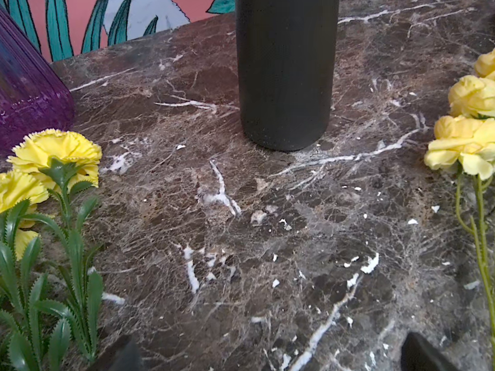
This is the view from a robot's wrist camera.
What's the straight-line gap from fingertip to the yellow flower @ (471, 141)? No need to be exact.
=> around 25 centimetres
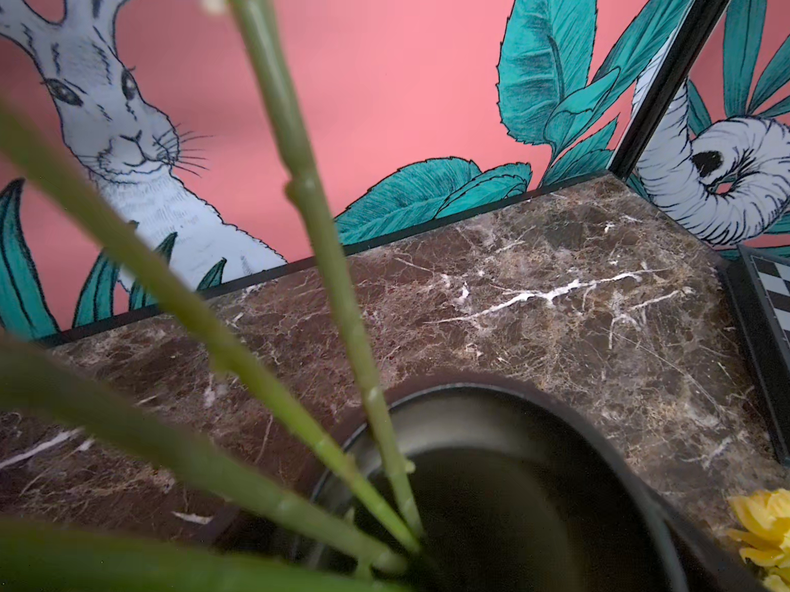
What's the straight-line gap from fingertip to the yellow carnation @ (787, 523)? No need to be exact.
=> around 26 centimetres
